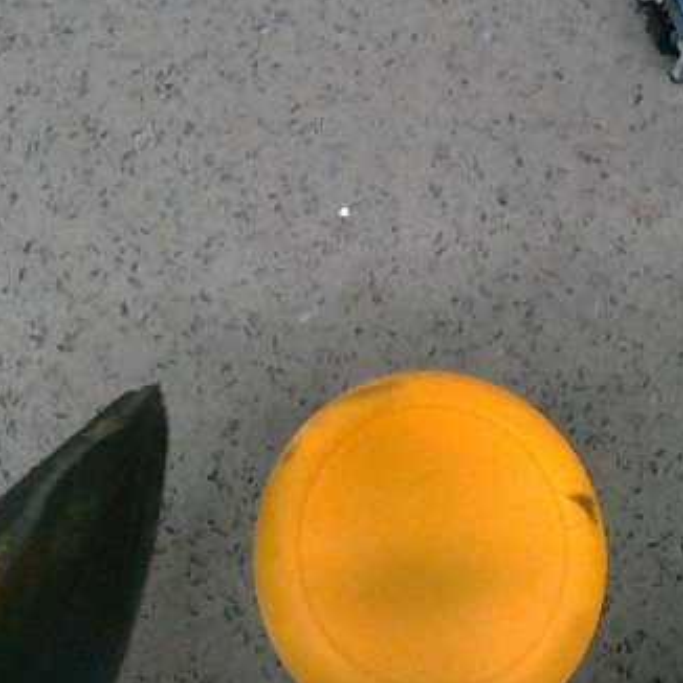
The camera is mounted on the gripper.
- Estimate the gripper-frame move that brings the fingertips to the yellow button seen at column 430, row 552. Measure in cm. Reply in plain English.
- Estimate: 0.6 centimetres left, 0.5 centimetres down and 2.1 centimetres back.
